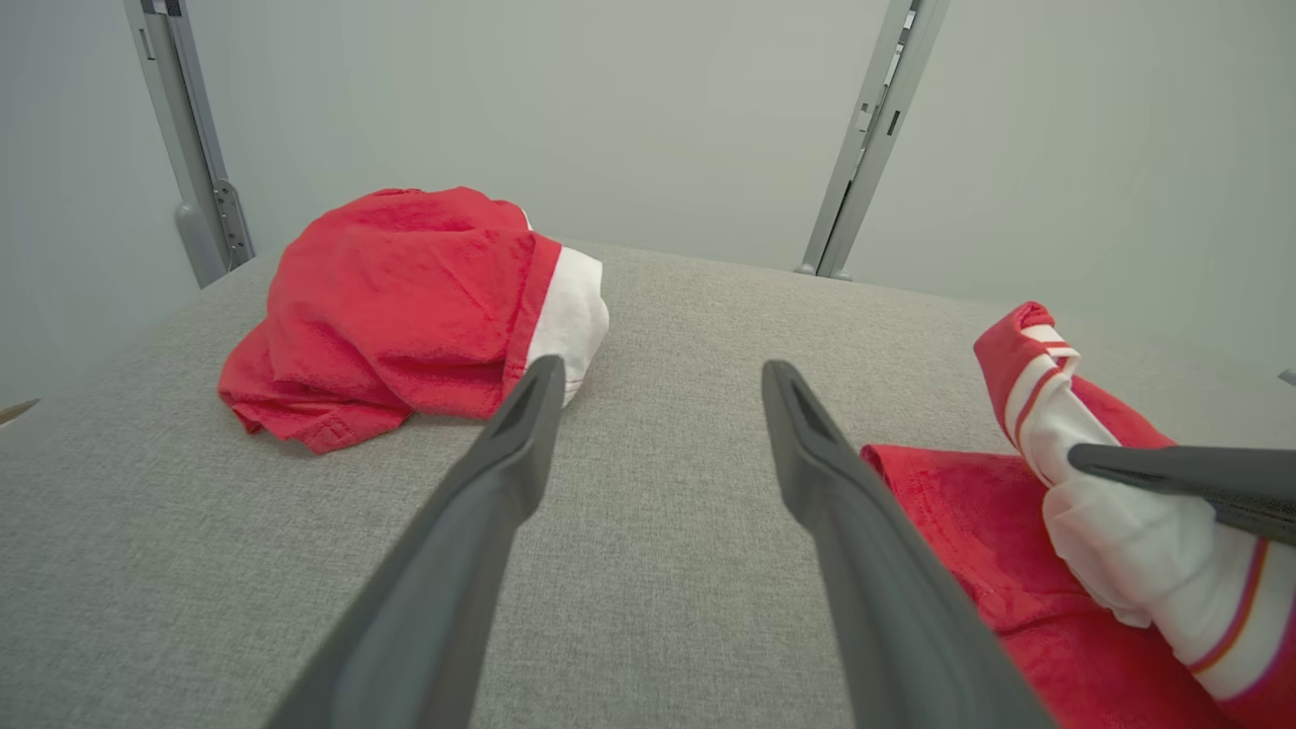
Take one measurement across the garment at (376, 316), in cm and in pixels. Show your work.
Real size ≈ 19.6 cm
Opposite edges: (236, 345), (600, 270)
Apparent size = √((600 - 236)² + (345 - 270)²) = 372 px
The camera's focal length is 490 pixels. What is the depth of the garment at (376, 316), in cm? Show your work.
Depth = focal length · real size / apparent size = 490 · 19.6 / 372 = 25.8 cm
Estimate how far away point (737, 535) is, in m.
0.221
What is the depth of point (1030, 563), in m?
0.209
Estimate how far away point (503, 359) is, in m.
0.249
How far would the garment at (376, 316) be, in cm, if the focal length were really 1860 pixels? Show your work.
Depth = focal length · real size / apparent size = 1860 · 19.6 / 372 = 98.0 cm
